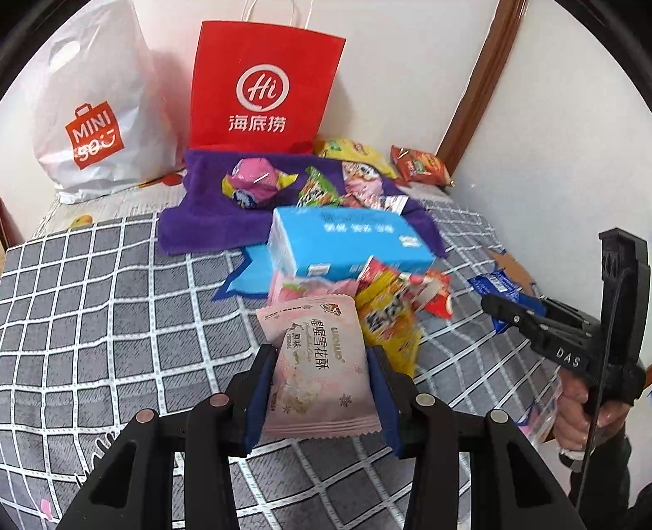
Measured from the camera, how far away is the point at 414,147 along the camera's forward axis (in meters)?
0.66

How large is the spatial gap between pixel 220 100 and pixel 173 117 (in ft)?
0.42

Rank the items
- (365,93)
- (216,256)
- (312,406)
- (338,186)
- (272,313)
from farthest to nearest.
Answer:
(365,93) → (338,186) → (216,256) → (272,313) → (312,406)

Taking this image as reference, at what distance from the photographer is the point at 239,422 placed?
0.06 m

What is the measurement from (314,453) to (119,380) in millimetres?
157

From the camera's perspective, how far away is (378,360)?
0.10 metres

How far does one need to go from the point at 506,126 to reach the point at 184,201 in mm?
766

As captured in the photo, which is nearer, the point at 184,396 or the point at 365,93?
the point at 184,396

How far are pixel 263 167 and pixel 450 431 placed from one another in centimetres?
31.5

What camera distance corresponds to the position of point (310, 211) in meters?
0.25

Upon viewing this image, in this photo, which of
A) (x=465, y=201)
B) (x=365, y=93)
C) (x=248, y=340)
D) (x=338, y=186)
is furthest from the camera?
(x=465, y=201)

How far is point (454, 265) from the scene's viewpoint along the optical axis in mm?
356

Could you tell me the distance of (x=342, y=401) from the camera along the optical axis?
0.298 feet

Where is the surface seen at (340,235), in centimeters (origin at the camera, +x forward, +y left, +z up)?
(23.3, -1.3, 2.7)

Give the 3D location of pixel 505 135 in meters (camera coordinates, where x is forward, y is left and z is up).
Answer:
(0.509, -0.490, 0.368)

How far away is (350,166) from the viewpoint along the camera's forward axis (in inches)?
15.35

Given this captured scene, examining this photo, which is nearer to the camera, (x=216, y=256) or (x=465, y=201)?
(x=216, y=256)

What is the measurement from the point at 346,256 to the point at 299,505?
0.643ft

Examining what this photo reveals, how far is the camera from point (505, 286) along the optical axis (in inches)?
7.93

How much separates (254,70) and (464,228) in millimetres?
484

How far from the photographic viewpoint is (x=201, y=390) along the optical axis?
0.15 metres

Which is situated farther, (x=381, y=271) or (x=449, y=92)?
(x=449, y=92)

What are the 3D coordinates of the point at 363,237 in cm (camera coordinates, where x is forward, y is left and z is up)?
(24.0, -3.5, 2.6)
